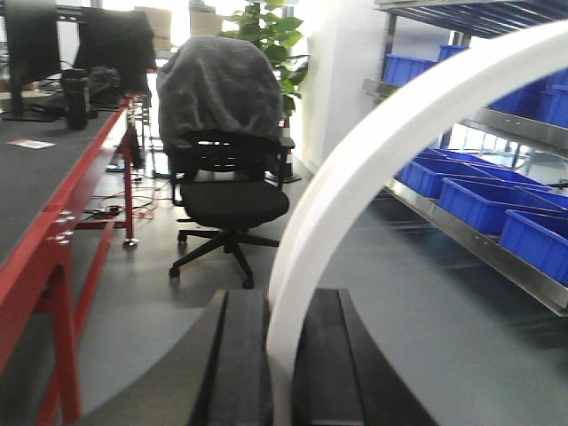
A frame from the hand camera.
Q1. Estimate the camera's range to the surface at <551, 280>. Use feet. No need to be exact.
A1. Roughly 5 ft

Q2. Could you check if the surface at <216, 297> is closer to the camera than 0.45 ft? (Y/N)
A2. Y

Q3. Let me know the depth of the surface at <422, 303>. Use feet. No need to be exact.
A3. Roughly 7 ft

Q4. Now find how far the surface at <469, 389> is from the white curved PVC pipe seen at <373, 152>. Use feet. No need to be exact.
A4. Roughly 6 ft

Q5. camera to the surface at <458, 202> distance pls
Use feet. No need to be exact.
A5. Roughly 7 ft

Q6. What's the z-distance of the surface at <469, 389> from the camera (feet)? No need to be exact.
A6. Roughly 5 ft

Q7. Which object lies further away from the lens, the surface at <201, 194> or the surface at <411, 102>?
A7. The surface at <201, 194>

